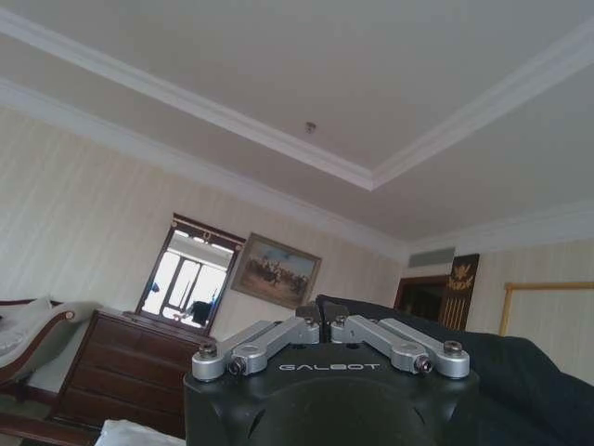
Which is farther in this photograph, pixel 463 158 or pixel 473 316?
pixel 473 316

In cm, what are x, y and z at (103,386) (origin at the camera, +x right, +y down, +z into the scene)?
(-148.8, 120.6, 276.2)

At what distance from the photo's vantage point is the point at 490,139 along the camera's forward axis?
6.537 ft

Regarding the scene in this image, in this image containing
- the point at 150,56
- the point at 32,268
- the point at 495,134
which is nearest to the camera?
the point at 495,134

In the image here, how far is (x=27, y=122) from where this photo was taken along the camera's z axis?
336.3 centimetres

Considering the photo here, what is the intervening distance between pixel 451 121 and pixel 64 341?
3215 millimetres

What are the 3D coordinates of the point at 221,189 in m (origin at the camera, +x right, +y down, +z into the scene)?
(-0.795, -0.397, 3.762)

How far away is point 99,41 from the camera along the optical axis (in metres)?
2.469

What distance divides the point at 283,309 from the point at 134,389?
150.6cm

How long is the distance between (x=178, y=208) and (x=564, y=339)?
3.232 metres

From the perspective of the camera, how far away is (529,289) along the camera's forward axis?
2.451 meters

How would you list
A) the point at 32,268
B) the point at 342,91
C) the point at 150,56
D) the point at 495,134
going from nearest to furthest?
the point at 495,134
the point at 342,91
the point at 150,56
the point at 32,268

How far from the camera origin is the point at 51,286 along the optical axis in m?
3.199

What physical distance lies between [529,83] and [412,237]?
2415mm

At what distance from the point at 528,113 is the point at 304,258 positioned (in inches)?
99.58

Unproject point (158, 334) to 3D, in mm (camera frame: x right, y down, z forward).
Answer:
(-1130, 854, 2928)

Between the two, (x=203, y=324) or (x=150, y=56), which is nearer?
(x=150, y=56)

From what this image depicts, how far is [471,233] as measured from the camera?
3206mm

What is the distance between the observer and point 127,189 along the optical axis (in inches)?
138.36

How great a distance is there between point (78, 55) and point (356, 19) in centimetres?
209.2

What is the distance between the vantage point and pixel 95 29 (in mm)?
2363

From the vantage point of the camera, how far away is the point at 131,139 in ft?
11.765
